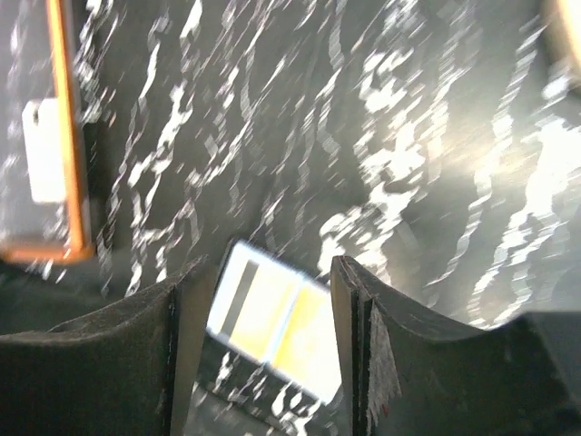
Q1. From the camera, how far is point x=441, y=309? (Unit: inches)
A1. 11.2

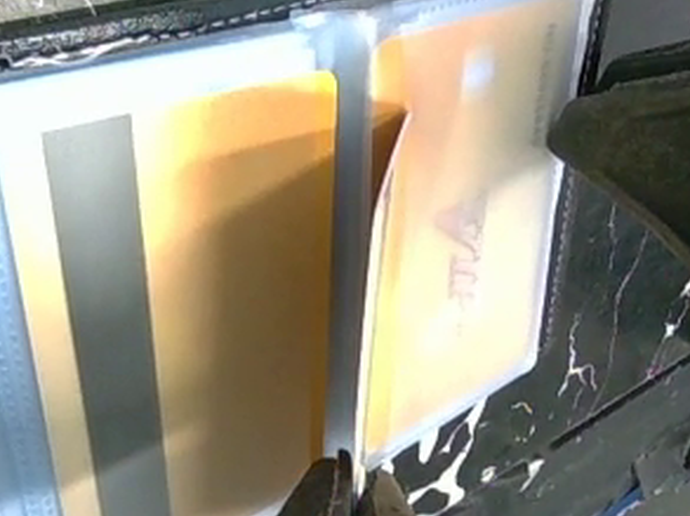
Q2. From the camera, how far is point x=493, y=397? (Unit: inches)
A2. 9.9

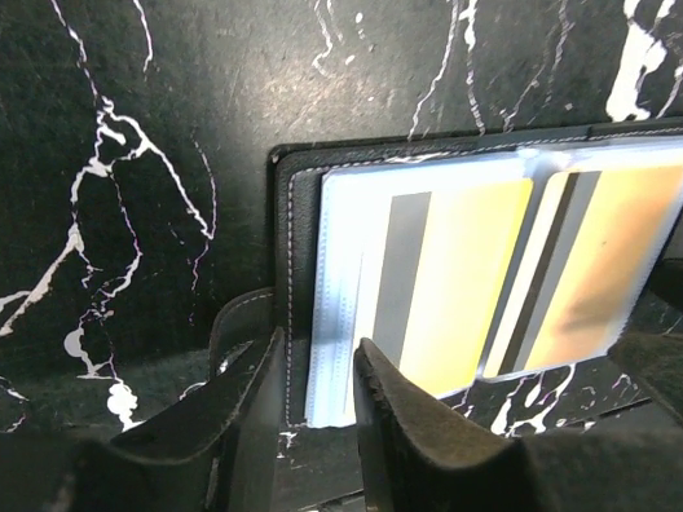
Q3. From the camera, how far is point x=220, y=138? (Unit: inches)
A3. 4.7

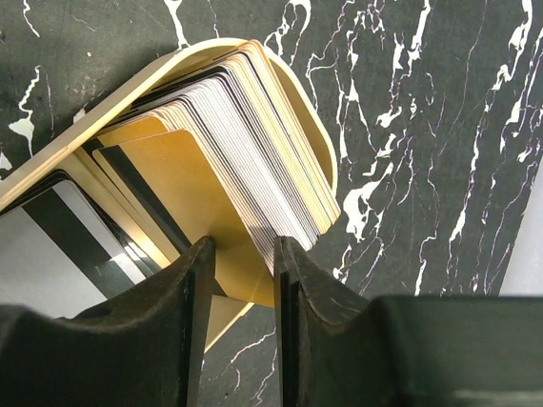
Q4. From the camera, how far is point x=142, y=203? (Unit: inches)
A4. 6.0

